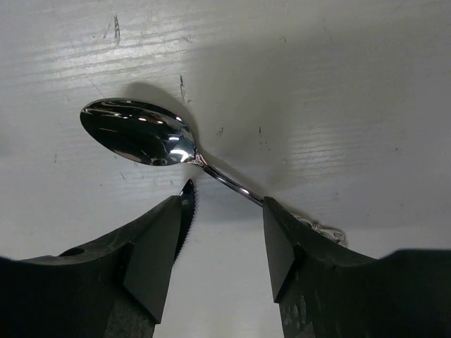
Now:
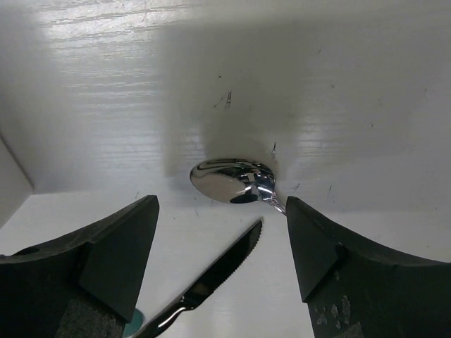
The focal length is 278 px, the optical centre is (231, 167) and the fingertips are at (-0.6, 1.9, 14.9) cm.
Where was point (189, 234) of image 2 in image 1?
[122, 205]
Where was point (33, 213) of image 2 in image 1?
out of view
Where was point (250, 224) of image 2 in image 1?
[182, 186]
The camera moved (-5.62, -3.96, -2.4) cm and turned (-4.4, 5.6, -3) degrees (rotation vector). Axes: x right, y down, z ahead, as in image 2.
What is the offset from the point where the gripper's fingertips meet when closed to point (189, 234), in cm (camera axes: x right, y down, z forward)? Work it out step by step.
Same point in image 1: (122, 205)
Lens distortion: small
With the camera's turn undone = (122, 205) rotated by (4.4, -5.6, 3) degrees = (89, 178)
Shift in x = 89 - 189 = -100 px
Pixels from centre = 89 - 231 = -142 px
Depth = (focal length * move right - pixels from centre * move ahead) / shift = (278 * (-5.62) - (-142) * (-2.4)) / (-100) = (-1562.36 - 340.8) / (-100) = -1903.16 / (-100) = 19.0 cm
Right of the camera = (x - centre x) * depth / focal length = (189 - 231) * 19.0 / 278 = -2.9 cm
Down from the camera = (y - centre y) * depth / focal length = (234 - 167) * 19.0 / 278 = 4.6 cm
Offset = (right, down, depth) - fingertips = (-2.9, 4.6, 19.0) - (-0.6, 1.9, 14.9) = (-2.3, 2.7, 4.1) cm
Between the fingers? no
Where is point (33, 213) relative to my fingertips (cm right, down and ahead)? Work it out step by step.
Same point in image 1: out of view, so can't triangulate
Depth ~ 18.0 cm
Right of the camera ~ -13.1 cm
Down from the camera ~ 3.0 cm
Offset = (right, down, depth) - fingertips = (-13.1, 3.0, 18.0) - (-0.6, 1.9, 14.9) = (-12.5, 1.1, 3.1) cm
Between the fingers? no
